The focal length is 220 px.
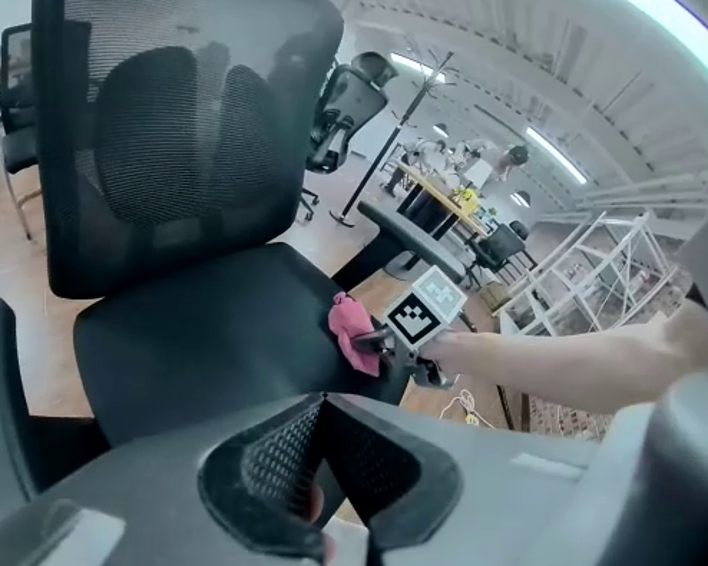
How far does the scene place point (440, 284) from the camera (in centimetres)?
27.5

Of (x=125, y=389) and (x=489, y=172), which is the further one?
(x=489, y=172)

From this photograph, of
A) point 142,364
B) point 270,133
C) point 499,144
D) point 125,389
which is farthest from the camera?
point 499,144

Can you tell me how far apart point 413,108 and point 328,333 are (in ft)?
6.132

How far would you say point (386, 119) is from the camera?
11.086 feet

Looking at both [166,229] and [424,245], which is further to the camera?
[424,245]

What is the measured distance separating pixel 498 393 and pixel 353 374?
1.774m

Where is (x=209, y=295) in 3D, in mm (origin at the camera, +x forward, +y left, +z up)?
(307, 235, -20)

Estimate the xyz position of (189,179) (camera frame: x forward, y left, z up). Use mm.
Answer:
(232, 220, 148)

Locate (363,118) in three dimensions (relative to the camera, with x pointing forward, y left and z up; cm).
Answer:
(128.3, -9.5, 110.8)

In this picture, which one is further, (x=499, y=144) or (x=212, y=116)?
(x=499, y=144)

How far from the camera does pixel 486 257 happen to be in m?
2.713

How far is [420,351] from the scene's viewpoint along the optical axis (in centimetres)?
29.0

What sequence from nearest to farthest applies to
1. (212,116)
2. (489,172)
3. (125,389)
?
(125,389)
(212,116)
(489,172)

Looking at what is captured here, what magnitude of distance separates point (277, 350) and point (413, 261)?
183.8cm

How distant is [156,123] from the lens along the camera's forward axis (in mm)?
157

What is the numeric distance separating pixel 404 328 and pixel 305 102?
0.411 metres

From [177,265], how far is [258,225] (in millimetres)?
172

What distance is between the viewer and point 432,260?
1.148 feet

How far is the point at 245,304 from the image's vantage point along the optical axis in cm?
33.2

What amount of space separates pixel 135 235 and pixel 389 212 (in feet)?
1.309

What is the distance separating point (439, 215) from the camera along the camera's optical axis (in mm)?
1617

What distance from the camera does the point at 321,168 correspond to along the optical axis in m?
1.398
